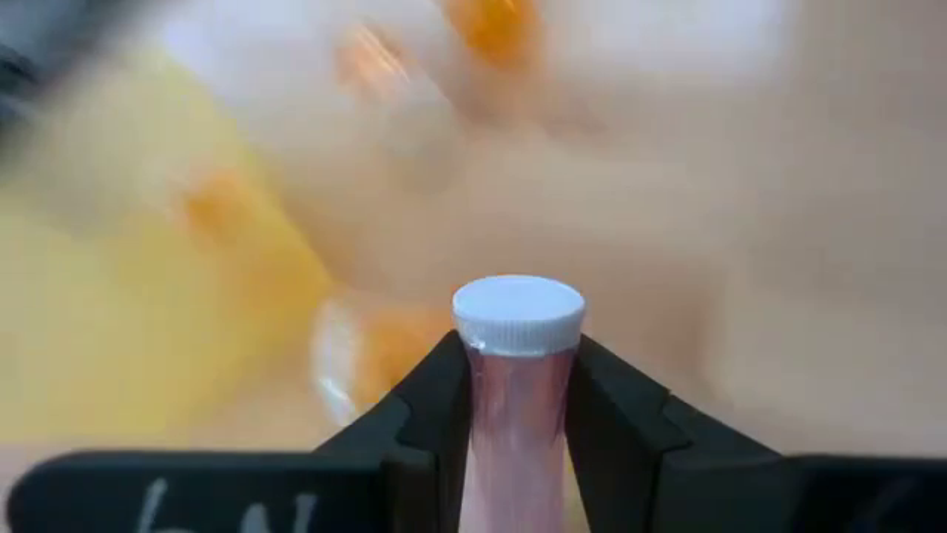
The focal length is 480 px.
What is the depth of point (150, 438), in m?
0.221
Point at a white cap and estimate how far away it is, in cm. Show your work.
Pixel: (518, 311)
Edges: (455, 316), (582, 316)
Apparent size = 582 - 455 = 127 px
Real size ~ 2.5 cm
Distance from the camera = focal length * real size / apparent size = 480 * 2.5 / 127 = 9.4 cm
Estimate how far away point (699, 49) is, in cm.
22.2
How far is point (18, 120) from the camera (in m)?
0.482
